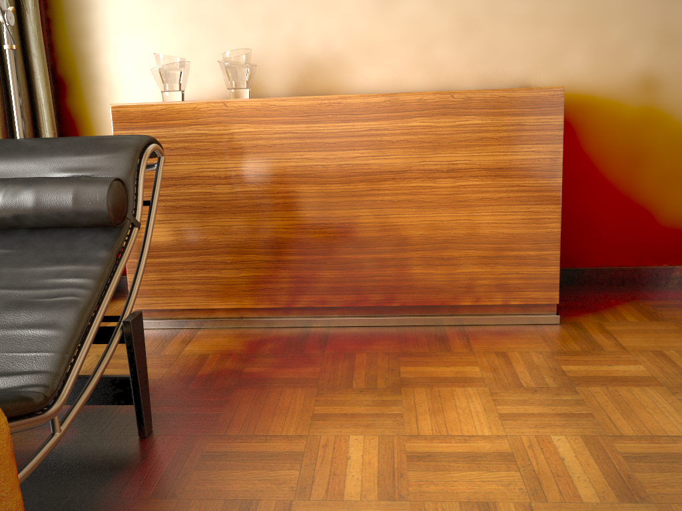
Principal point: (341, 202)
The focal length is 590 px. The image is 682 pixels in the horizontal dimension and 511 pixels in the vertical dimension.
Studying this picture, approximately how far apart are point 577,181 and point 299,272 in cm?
129

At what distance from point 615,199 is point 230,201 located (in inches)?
65.5

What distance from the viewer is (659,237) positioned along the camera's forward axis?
261cm

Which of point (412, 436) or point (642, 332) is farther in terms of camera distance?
point (642, 332)

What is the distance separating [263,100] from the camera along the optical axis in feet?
7.13

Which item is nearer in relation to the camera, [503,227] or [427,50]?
[503,227]

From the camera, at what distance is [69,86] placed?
2.66m

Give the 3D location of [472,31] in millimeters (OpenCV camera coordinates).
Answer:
(560, -729, 2505)

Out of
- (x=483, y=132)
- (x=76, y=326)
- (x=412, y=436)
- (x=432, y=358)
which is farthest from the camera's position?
(x=483, y=132)

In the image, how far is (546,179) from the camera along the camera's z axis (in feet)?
7.07

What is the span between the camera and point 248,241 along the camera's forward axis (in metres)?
2.27

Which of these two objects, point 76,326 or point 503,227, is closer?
point 76,326

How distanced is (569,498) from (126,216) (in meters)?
1.28

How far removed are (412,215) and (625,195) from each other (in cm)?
105

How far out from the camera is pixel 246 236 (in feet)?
7.43

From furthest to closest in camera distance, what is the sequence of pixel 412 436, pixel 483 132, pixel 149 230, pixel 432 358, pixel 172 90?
pixel 172 90 > pixel 483 132 > pixel 432 358 > pixel 149 230 > pixel 412 436

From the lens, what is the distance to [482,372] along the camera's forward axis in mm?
1889

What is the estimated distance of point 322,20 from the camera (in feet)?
8.32

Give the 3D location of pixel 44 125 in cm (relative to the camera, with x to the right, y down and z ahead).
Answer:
(-123, -32, 245)

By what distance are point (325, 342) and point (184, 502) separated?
2.98 feet

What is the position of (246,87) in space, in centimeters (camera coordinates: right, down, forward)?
(-37, -45, 230)

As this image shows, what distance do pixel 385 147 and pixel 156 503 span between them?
1.36 meters

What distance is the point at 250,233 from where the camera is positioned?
2.26m
